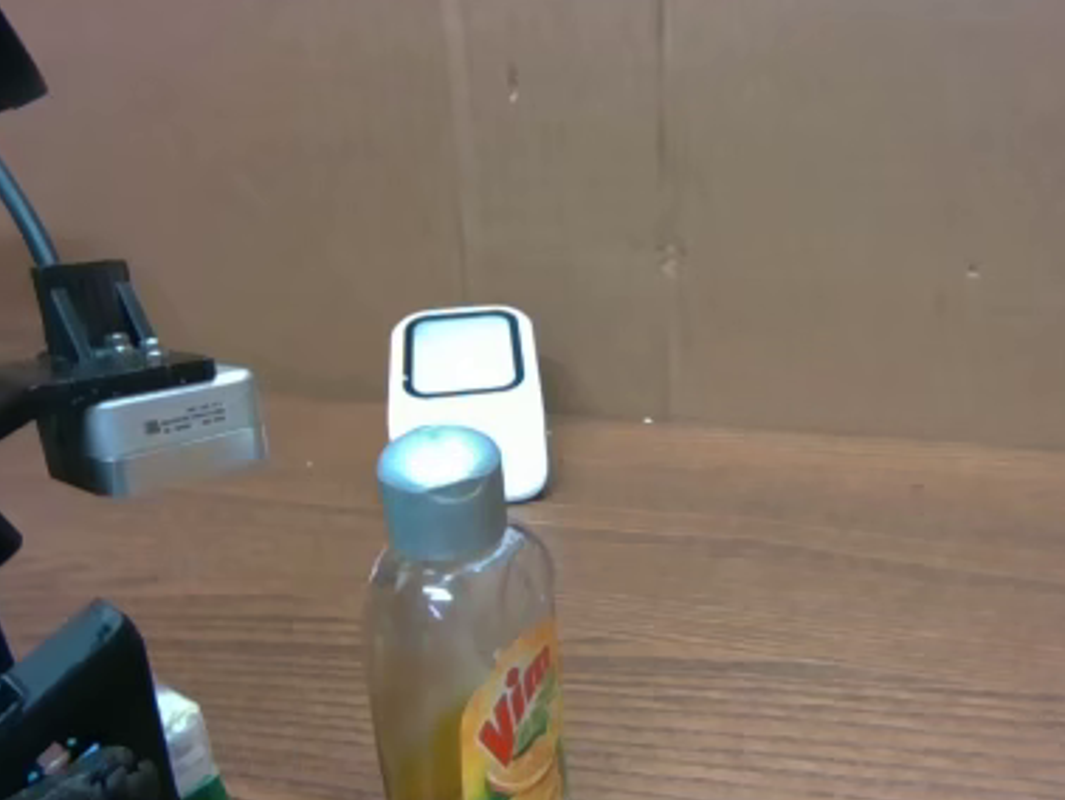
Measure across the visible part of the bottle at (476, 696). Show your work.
True size ≈ 5.0 cm
Endpoints: (373, 707), (558, 688)
Size in pixels = √((558 - 373)² + (707 - 688)²) = 186 px
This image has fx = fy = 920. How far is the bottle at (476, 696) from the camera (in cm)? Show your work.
Depth = focal length · true size / size in pixels = 920 · 5.0 / 186 = 24.7 cm
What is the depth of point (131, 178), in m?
0.696
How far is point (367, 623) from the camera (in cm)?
24.4
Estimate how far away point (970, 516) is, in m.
0.519
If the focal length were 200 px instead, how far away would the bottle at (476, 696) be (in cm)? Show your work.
Depth = focal length · true size / size in pixels = 200 · 5.0 / 186 = 5.4 cm
